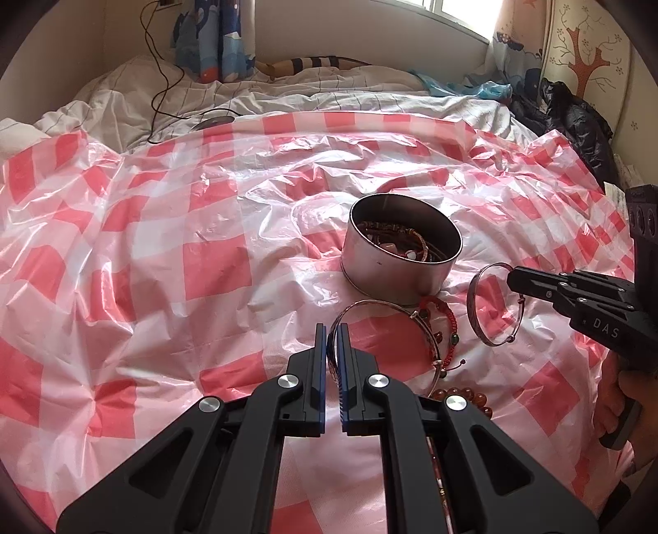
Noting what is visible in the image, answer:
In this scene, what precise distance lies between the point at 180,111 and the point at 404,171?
1.865 ft

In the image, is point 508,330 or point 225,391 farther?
point 508,330

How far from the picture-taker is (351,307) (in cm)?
18.7

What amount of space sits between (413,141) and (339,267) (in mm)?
342

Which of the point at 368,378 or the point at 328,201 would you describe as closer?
the point at 368,378

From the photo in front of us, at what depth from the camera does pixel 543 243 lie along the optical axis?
255 mm

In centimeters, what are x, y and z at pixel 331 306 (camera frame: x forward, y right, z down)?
(18.5, 0.3, 2.8)

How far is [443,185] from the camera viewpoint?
1.131 ft

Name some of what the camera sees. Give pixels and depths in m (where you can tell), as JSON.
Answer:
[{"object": "red cord bracelet", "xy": [440, 324]}, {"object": "silver bangle", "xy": [395, 312]}, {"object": "round metal tin", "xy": [401, 254]}, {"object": "checked sheet", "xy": [165, 267], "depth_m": 0.179}]

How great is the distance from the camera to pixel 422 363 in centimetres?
16.3

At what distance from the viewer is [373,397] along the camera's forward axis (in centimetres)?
7.4

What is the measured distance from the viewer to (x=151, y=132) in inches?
17.18

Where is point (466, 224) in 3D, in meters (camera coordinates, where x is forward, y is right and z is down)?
(0.262, 0.164, -0.050)

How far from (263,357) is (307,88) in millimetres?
727

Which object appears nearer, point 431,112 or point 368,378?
point 368,378

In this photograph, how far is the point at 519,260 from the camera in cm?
22.4

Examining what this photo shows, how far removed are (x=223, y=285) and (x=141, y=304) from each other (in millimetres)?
76

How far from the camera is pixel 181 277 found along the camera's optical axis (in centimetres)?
17.7
